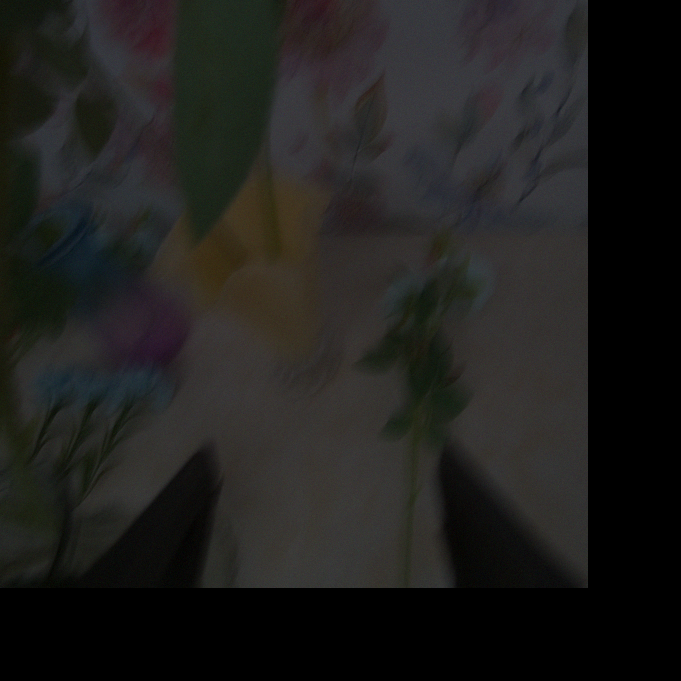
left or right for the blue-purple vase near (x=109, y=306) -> left
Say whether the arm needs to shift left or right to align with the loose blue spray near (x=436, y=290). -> right
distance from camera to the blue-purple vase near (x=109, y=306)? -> approx. 40.1 centimetres
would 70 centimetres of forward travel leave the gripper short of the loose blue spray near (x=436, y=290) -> no
